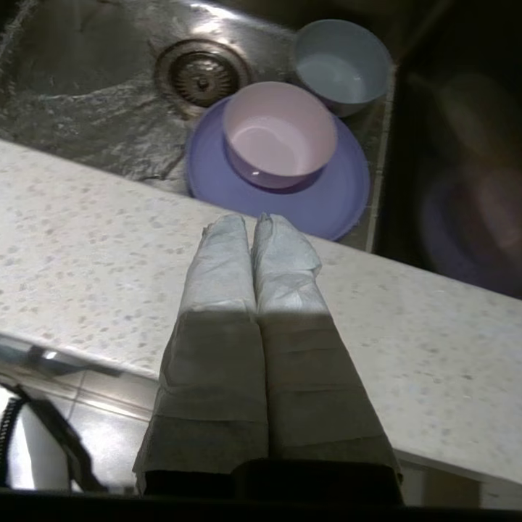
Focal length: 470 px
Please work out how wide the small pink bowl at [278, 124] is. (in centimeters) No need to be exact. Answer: 12
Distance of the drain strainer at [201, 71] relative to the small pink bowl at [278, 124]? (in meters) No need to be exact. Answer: 0.13
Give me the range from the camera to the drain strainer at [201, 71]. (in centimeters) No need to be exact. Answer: 57
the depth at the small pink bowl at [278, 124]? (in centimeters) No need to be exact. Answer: 52
